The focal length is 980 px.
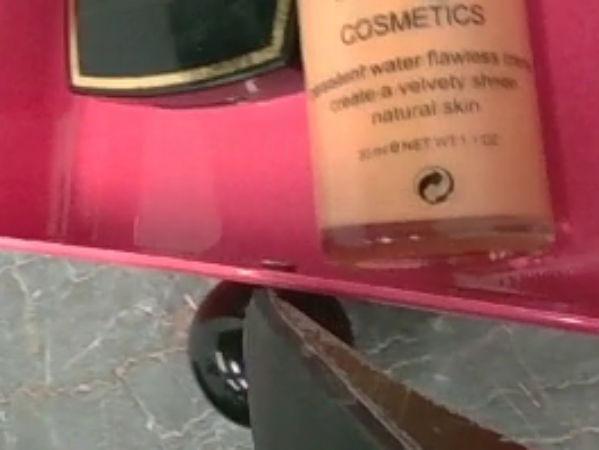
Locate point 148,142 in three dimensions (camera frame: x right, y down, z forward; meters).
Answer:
(-0.035, -0.019, 0.225)

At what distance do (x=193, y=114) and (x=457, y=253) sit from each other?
0.078 meters

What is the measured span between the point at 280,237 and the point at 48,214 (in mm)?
64

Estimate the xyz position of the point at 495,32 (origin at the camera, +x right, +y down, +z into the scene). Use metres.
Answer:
(0.029, -0.030, 0.165)

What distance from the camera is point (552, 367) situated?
18.6 centimetres

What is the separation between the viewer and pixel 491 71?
0.162 m

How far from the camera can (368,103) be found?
0.162m

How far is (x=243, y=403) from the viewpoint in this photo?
179 millimetres

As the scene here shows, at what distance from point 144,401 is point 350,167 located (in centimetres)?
9.8

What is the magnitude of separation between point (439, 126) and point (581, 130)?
0.031m

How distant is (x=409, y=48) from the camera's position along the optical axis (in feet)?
0.525

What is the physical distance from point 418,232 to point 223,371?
0.045 meters

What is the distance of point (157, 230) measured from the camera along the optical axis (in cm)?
22.1

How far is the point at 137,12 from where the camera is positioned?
0.694 ft

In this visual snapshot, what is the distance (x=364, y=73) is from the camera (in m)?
0.162

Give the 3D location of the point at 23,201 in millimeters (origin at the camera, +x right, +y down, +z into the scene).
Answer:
(-66, -6, 230)

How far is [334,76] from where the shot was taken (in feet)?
0.544

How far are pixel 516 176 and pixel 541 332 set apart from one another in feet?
0.126
